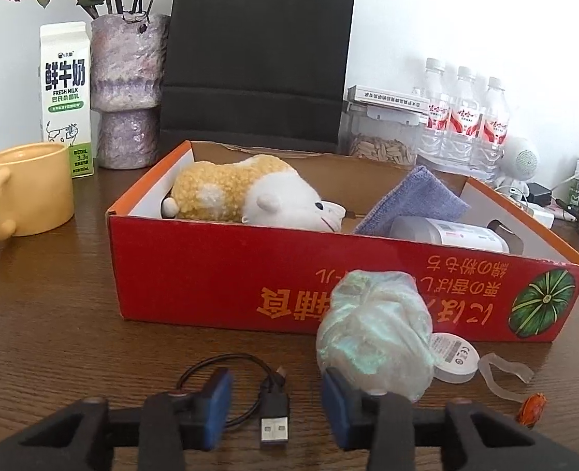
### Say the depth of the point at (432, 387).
Approximately 0.199 meters.

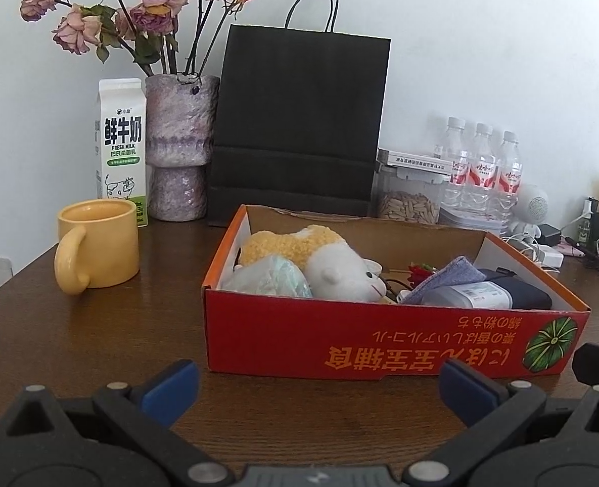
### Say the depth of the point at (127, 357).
Approximately 0.272 meters.

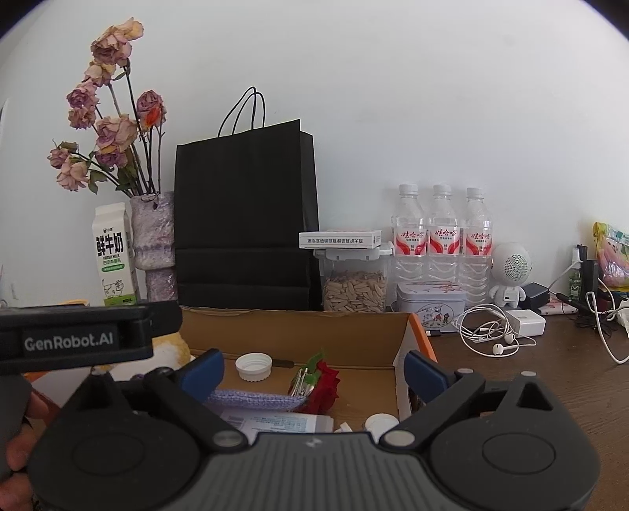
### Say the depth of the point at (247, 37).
Approximately 0.475 meters.

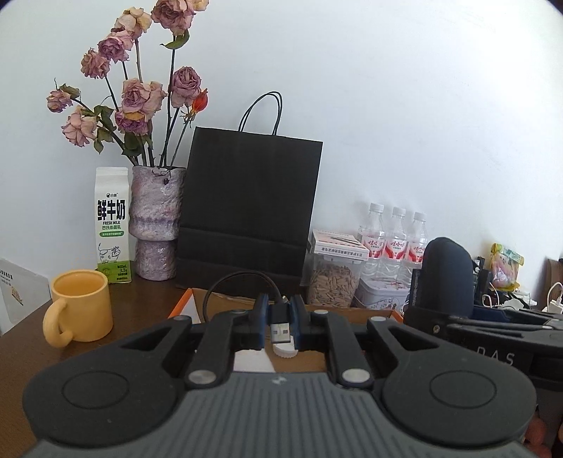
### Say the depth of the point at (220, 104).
Approximately 0.549 meters.

